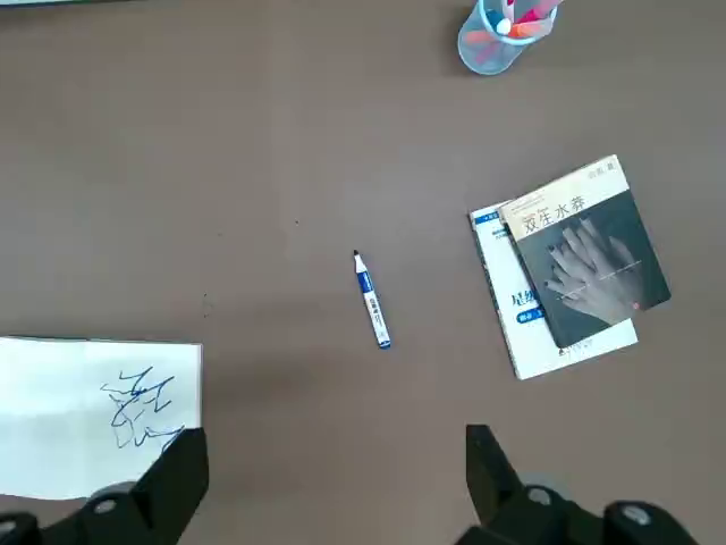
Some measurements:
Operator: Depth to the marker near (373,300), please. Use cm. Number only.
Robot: 58.1
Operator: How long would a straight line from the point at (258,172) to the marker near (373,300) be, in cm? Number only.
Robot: 22.8
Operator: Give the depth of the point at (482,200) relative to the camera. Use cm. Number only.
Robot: 59.2
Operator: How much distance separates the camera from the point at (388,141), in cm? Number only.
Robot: 58.5
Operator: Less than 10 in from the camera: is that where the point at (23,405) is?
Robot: No
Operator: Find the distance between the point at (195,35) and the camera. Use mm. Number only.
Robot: 570
